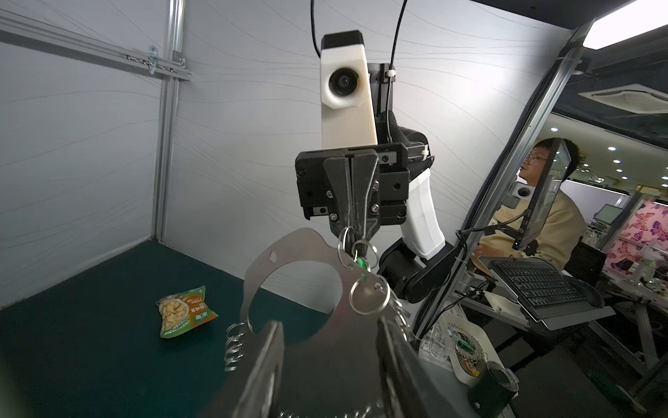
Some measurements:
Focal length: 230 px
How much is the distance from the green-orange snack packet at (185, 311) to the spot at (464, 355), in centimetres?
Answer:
89.2 centimetres.
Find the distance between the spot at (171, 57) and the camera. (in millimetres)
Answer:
733 millimetres.
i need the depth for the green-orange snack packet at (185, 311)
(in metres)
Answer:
0.630 metres.
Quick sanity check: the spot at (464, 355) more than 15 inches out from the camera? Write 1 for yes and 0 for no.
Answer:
1
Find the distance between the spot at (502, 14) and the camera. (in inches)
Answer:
21.5 inches.
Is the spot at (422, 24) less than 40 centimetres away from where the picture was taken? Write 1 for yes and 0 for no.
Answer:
0
